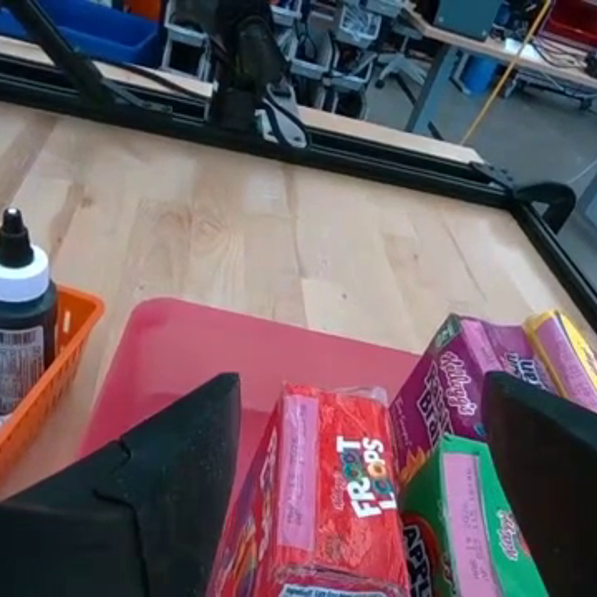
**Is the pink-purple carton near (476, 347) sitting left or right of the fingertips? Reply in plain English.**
The pink-purple carton near (476, 347)? right.

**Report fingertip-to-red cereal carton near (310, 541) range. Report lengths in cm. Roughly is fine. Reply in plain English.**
I estimate 7 cm.

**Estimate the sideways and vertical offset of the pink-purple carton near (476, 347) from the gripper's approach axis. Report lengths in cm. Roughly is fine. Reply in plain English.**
To line the gripper up with the pink-purple carton near (476, 347) in its own frame, it should move 7 cm right and 5 cm down.

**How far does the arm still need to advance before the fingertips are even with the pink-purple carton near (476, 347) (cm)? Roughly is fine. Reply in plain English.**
Around 12 cm to go.

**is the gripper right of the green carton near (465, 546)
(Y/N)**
N

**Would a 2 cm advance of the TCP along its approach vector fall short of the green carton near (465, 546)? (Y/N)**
Y

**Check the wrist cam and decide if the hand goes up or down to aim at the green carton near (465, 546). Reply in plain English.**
It has to go down to point at the green carton near (465, 546).

